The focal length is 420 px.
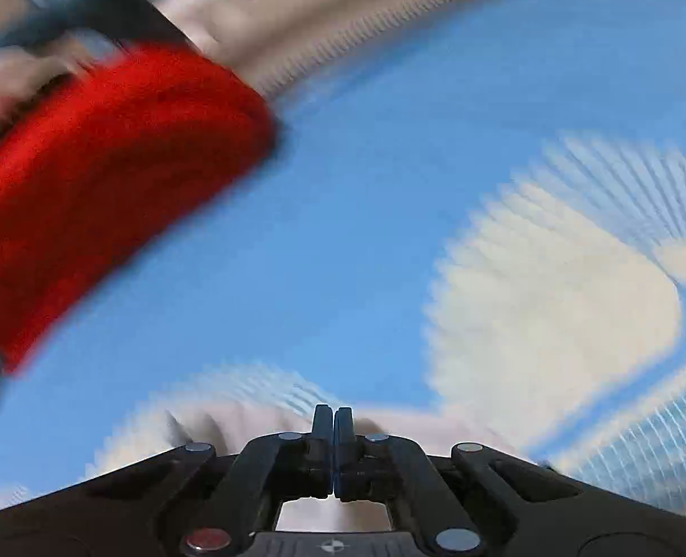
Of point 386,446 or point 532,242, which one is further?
point 532,242

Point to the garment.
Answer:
(248, 425)

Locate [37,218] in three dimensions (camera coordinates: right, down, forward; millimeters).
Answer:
(-379, -84, 422)

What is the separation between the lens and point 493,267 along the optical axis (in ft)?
0.669

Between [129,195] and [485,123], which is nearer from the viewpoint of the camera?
[485,123]

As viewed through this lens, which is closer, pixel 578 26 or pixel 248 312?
pixel 248 312

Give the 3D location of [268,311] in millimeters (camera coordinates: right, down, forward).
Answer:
(-50, 22, 281)

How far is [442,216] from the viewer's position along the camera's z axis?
255mm

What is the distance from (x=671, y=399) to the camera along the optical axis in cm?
11.3

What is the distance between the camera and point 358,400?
19.1 cm

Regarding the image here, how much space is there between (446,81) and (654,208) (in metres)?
0.305

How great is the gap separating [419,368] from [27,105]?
62.9 centimetres

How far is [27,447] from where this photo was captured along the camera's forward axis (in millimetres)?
349

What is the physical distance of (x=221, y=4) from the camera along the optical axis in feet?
2.661

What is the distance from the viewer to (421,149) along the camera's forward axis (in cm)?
32.9

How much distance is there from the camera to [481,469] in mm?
76

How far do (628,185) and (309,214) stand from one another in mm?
242

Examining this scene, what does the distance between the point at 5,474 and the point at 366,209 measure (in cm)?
50.3
